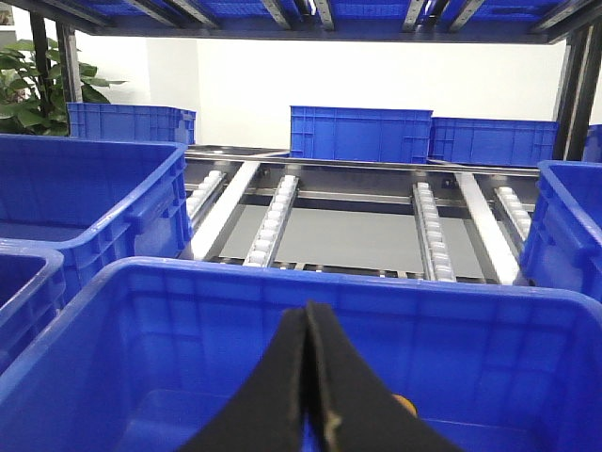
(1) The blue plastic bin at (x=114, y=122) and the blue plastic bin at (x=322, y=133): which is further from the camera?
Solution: The blue plastic bin at (x=114, y=122)
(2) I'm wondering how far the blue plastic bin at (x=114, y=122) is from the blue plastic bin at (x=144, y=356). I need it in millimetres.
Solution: 1415 millimetres
